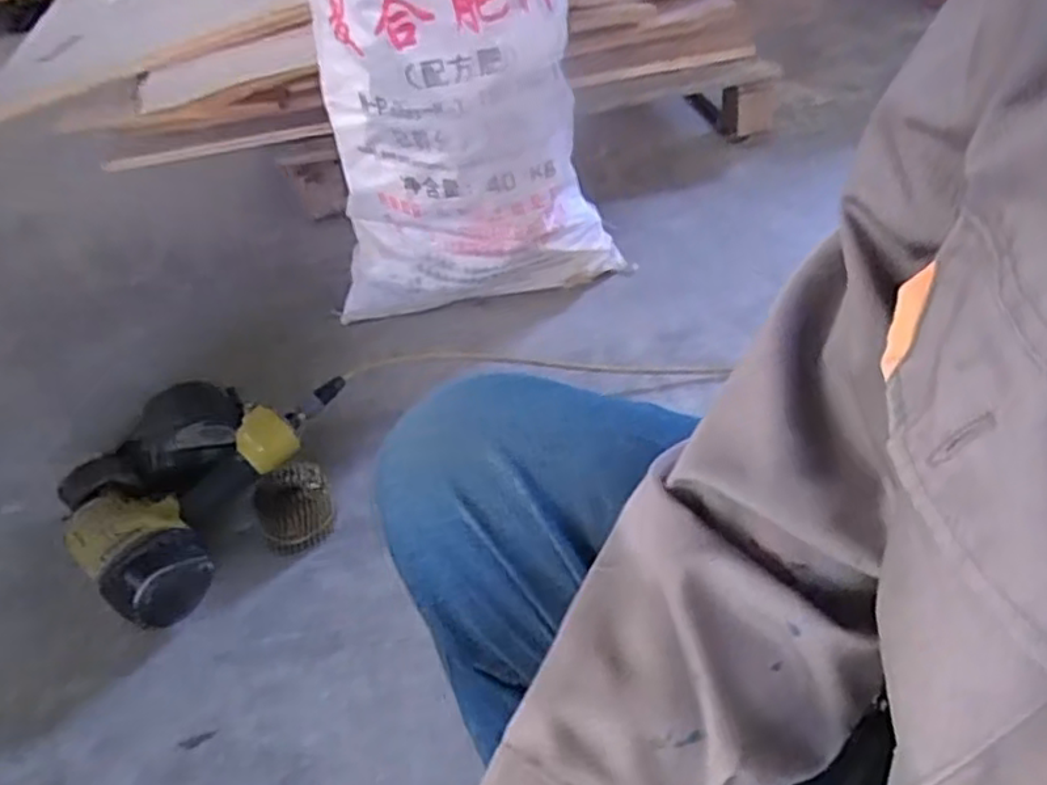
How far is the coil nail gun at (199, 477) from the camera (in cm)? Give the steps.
Edges: (66, 544), (346, 383)
Actual size ≈ 41.3 cm
Apparent size = √((346 − 66)² + (544 − 383)²) = 323 px
Focal length ≈ 810 px
Distance = focal length × actual size ÷ apparent size = 810 × 41.3 ÷ 323 = 103.6 cm
